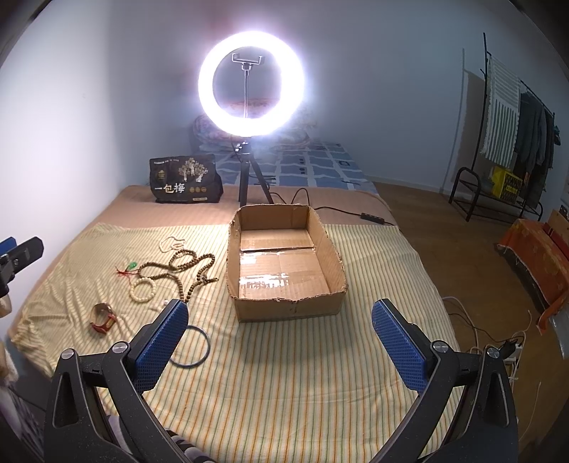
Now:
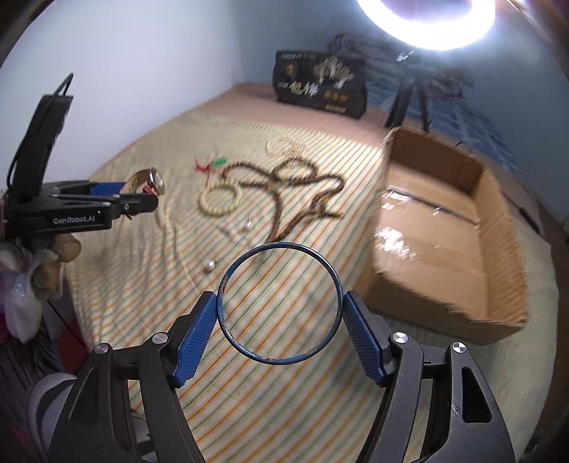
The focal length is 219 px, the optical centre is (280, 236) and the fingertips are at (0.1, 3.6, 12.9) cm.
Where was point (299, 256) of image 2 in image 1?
[200, 309]
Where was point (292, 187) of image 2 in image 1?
[184, 271]
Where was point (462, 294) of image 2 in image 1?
[306, 292]
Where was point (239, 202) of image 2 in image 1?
[155, 290]
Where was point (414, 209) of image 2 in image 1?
[263, 257]
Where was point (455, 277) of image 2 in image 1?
[298, 285]
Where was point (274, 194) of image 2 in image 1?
[174, 278]
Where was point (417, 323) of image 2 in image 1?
[273, 318]
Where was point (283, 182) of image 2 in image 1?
[177, 269]
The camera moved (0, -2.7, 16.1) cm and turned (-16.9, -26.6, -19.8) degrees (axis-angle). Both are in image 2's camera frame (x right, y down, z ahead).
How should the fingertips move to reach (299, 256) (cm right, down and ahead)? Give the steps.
In image 1: (200, 309)
Lens distortion: too large to triangulate
Estimated depth: about 21.0 cm
Right of the camera = (x - centre x) * depth / focal length = (299 - 280) * 21.0 / 219 = 1.8 cm
Down from the camera = (y - centre y) * depth / focal length = (256 - 236) * 21.0 / 219 = 1.9 cm
From the fingertips = (right, down, depth) - fingertips = (1.8, 1.9, 21.0) - (0.1, 3.6, 12.9) = (1.7, -1.7, 8.1) cm
If I closed now, would that point be between the fingertips? no
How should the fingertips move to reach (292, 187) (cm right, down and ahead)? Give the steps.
In image 1: (184, 271)
Lens distortion: small
Corrected for the turn = (184, 271) rotated by (16.9, 26.6, 19.8) degrees = (295, 191)
Shift in y = 191 - 187 = 4 px, too small to triangulate
Estimated depth: about 27.2 cm
Right of the camera: about 1.6 cm
Down from the camera: about -6.2 cm
From the fingertips = (right, down, depth) - fingertips = (1.6, -6.2, 27.2) - (0.1, 3.6, 12.9) = (1.5, -9.8, 14.3) cm
If I closed now, would that point be between the fingertips? no
